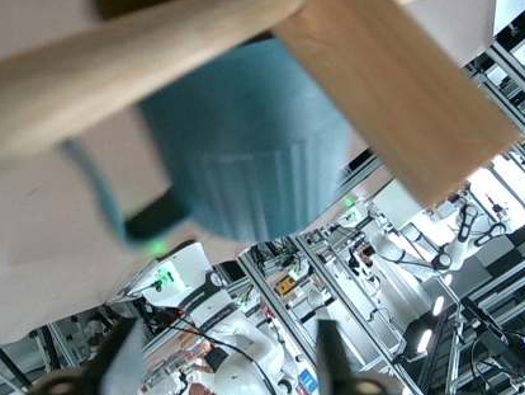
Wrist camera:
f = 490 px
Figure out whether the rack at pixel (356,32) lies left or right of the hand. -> right
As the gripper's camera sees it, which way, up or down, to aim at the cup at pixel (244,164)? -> up
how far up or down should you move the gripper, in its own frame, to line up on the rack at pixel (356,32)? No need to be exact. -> 96 mm up
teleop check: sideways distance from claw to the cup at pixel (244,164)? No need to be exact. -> 6 mm to the right
